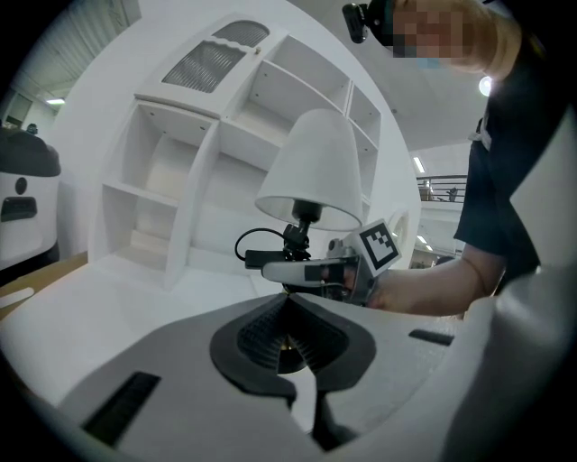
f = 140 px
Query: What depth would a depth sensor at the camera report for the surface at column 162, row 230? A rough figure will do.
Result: 441 millimetres
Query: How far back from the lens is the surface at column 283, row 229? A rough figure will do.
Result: 689 millimetres
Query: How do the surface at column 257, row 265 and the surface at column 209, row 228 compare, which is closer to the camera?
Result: the surface at column 257, row 265
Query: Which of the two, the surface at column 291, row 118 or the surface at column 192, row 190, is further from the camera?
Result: the surface at column 291, row 118
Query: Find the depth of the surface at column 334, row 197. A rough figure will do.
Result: 135 millimetres
